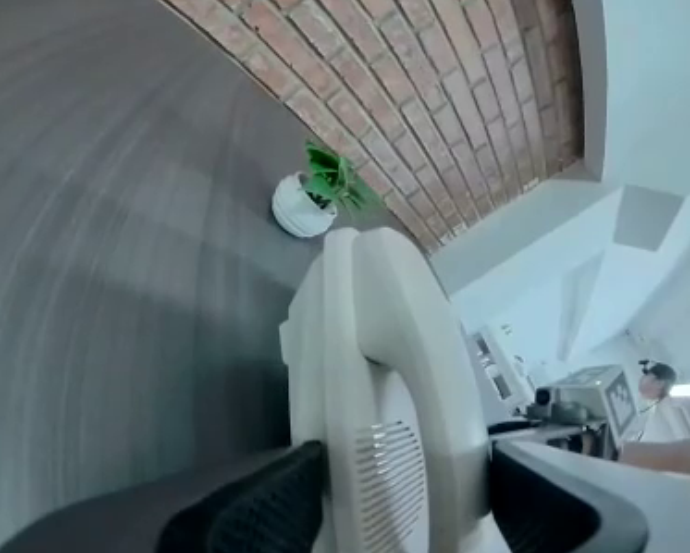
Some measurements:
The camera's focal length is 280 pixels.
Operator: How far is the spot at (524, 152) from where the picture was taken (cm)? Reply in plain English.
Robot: The spot at (524, 152) has a depth from the camera of 72.6 cm.
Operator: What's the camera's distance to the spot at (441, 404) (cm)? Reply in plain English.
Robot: The spot at (441, 404) has a depth from the camera of 7.0 cm.
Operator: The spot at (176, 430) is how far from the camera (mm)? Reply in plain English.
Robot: Seen from the camera, the spot at (176, 430) lies at a depth of 104 mm.
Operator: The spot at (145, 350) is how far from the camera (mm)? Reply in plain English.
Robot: Measured from the camera, the spot at (145, 350) is 116 mm away.
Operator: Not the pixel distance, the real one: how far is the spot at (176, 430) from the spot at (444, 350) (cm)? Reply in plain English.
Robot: The estimated distance from the spot at (444, 350) to the spot at (176, 430) is 11.5 cm.
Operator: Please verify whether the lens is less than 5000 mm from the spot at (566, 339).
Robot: yes
